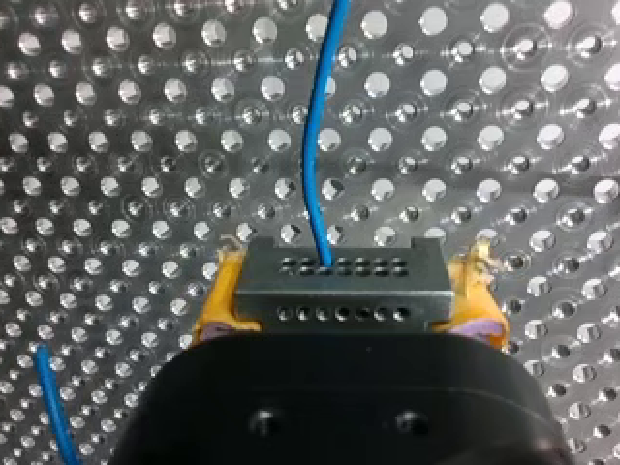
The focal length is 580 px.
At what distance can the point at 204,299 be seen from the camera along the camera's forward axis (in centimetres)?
27.3

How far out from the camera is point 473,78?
20.0 centimetres

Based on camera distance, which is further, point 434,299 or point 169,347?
point 169,347

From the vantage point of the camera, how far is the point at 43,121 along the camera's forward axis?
255mm

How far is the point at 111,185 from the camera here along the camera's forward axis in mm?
263

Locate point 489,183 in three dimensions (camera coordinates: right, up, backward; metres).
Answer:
(0.067, 0.018, -0.214)

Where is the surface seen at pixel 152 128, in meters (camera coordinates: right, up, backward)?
(-0.065, 0.042, -0.243)

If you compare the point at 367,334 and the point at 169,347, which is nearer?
the point at 367,334

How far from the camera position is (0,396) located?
344 mm

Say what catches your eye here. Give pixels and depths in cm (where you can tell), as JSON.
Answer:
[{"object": "desk", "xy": [531, 117], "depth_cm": 20.0}, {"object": "blue cable", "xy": [310, 138]}, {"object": "connector", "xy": [338, 281], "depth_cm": 11.4}]

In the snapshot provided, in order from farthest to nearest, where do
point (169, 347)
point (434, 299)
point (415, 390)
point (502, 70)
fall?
point (169, 347), point (502, 70), point (434, 299), point (415, 390)

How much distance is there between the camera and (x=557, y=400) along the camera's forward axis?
24.5 centimetres

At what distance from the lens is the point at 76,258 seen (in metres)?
0.283

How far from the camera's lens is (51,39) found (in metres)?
0.238

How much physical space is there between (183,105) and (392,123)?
0.084 meters

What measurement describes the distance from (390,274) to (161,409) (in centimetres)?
5.8

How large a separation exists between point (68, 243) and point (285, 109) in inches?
5.19

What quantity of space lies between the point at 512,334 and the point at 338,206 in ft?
0.296
